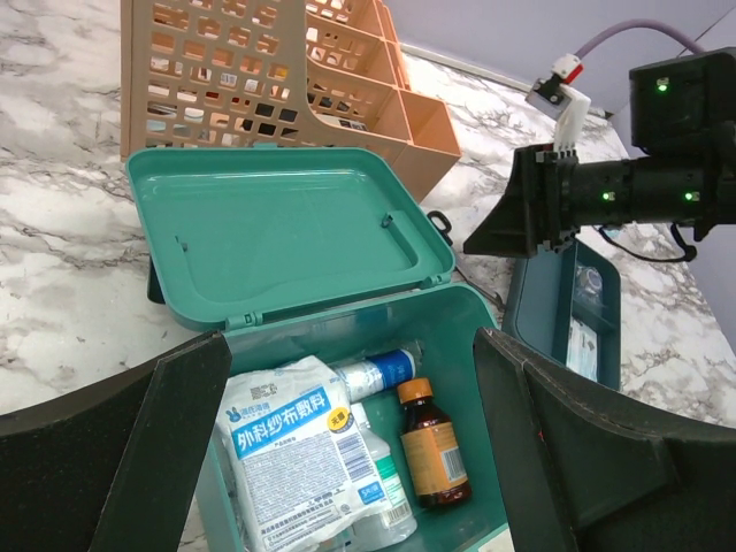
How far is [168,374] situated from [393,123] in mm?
424

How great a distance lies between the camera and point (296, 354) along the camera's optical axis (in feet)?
1.080

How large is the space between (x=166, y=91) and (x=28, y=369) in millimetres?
223

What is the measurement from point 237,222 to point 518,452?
273 mm

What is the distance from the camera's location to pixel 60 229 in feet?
1.148

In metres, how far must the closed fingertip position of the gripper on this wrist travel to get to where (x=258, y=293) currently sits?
0.161

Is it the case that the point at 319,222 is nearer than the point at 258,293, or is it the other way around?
the point at 258,293

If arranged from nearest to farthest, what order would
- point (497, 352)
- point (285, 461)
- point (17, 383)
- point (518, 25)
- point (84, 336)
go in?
point (497, 352) → point (285, 461) → point (17, 383) → point (84, 336) → point (518, 25)

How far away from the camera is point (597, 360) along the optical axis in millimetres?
551

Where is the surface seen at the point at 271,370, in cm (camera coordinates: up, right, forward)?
(-5.9, -6.7, 30.0)

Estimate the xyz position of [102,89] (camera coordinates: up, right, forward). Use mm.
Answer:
(184, -258, 426)

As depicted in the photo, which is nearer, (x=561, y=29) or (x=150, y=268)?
(x=150, y=268)

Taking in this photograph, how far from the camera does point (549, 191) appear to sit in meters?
0.395

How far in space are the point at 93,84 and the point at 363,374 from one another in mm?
373

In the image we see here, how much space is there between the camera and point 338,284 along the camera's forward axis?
1.010 feet

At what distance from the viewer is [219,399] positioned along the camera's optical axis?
139 mm

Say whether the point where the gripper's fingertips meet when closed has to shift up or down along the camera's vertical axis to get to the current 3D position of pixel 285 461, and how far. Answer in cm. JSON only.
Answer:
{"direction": "down", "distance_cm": 9.0}

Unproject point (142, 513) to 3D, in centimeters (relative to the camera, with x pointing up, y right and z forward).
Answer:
(-4.8, -4.7, 9.2)

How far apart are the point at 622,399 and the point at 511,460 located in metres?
0.037

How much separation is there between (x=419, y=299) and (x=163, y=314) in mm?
201

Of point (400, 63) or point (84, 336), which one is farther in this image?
point (400, 63)

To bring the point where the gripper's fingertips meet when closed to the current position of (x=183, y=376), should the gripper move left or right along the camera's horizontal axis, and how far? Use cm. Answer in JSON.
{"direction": "left", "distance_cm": 4.0}

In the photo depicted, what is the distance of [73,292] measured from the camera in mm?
333

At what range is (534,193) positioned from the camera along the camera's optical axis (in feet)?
1.307

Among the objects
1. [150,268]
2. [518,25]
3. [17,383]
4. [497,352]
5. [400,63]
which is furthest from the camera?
[518,25]

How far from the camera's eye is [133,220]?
38.0 cm

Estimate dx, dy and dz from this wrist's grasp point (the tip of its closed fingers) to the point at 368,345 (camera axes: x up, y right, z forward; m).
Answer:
(-0.036, 0.004, 0.242)
